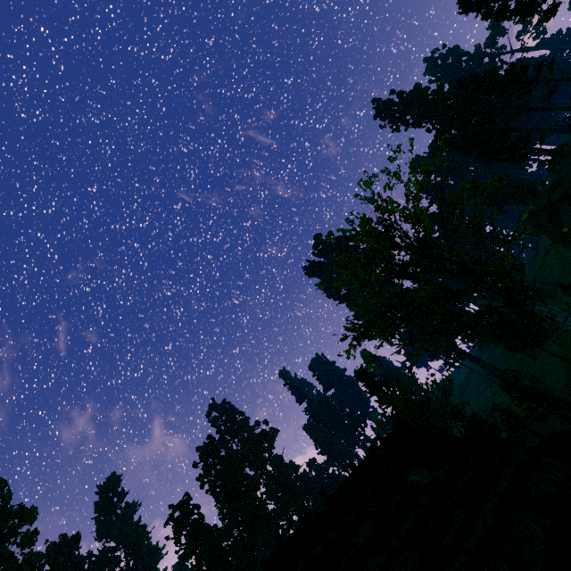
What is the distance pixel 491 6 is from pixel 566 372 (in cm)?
4613

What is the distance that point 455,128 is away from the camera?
60.6 m

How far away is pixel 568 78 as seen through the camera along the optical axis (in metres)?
36.2

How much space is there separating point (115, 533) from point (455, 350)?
327ft

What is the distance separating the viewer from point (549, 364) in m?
48.6

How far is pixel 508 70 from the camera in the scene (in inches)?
1609

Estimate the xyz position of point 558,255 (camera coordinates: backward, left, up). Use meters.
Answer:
(-55.56, -53.22, 5.82)

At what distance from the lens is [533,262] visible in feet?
220

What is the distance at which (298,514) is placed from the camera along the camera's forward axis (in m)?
66.2

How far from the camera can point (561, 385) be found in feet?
121

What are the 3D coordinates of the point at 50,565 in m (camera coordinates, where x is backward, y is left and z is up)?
(-71.19, 58.62, -69.74)

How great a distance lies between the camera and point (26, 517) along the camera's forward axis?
45.4m

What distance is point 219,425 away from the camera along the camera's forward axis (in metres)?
79.2

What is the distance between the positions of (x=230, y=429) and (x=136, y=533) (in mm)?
38195

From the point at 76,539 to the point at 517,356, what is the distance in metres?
123

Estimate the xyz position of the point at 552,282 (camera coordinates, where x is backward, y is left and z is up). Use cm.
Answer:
(-5475, -5124, 60)

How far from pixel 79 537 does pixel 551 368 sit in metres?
118
